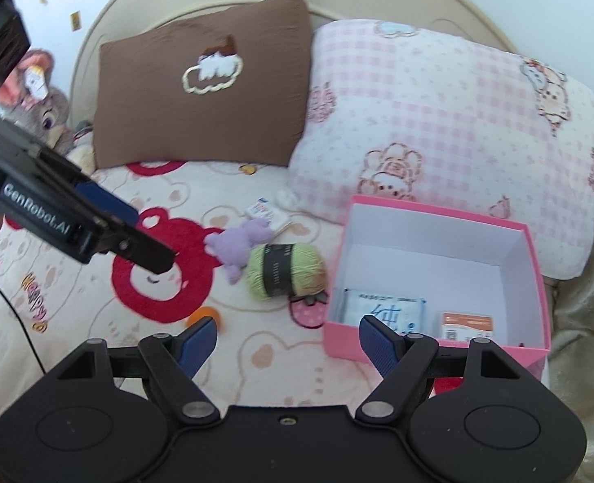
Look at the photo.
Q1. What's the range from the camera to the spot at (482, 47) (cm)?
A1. It's 37.7 cm away.

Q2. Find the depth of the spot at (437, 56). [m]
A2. It's roughly 0.401 m from the lens.

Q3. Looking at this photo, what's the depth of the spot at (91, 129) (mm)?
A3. Around 911 mm.

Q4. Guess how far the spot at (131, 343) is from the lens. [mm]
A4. I'd say 395 mm.

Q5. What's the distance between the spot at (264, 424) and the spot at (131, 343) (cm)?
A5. 43.8 cm or so.

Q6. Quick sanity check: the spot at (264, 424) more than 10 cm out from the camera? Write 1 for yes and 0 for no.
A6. 0

